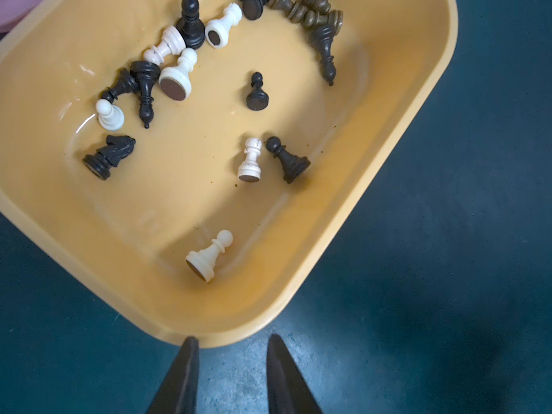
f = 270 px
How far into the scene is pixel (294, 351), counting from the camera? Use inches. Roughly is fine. Around 7 inches.
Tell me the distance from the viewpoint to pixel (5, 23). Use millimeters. Around 134 millimeters.
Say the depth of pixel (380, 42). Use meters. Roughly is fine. Around 0.21 meters.
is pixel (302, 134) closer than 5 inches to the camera No.
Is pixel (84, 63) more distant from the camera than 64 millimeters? Yes.
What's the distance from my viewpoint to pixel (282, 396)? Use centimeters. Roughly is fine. Around 7 centimeters.
